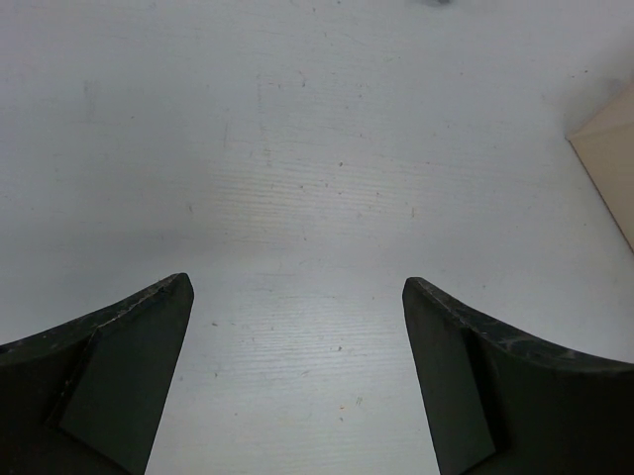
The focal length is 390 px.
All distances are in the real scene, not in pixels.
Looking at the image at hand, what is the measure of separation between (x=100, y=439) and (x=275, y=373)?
0.662 ft

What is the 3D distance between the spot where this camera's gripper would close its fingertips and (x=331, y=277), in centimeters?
14.1

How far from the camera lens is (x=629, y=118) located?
28.8 cm

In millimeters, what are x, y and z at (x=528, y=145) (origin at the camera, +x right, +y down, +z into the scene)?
(185, -81, 326)

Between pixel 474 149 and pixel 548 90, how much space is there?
0.091 metres

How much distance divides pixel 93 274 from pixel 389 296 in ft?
0.686

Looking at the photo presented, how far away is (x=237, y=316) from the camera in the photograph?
0.273m

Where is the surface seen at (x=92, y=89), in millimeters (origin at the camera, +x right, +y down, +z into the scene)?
(-138, -97, 245)

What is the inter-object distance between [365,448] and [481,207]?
214mm

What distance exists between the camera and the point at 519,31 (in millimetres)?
320

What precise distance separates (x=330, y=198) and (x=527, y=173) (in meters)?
0.176

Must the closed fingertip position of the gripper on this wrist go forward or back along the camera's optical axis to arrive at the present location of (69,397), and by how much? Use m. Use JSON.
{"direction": "back", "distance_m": 0.073}

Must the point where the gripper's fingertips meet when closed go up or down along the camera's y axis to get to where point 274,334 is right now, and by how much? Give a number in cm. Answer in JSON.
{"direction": "down", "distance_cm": 5.1}

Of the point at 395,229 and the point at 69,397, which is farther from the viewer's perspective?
the point at 395,229

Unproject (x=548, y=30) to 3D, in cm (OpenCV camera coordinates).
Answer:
(20.3, -17.9, 32.6)

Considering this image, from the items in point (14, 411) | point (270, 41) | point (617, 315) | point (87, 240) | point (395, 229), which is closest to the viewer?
point (14, 411)

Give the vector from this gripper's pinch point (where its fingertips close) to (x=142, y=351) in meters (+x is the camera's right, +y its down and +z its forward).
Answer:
(-0.042, 0.014, -0.041)

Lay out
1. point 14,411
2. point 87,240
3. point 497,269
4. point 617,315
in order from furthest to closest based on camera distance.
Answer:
point 617,315 > point 497,269 > point 87,240 > point 14,411

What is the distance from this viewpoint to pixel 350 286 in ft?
0.959

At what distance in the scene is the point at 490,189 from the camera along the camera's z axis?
1.045ft

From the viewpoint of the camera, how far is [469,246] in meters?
0.316

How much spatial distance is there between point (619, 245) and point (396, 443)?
272 millimetres

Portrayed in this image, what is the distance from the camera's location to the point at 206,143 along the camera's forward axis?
263mm

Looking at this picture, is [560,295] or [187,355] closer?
[187,355]

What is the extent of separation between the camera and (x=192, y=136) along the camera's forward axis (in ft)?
0.855

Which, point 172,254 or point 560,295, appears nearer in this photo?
point 172,254

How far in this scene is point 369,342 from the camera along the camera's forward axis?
0.298 meters
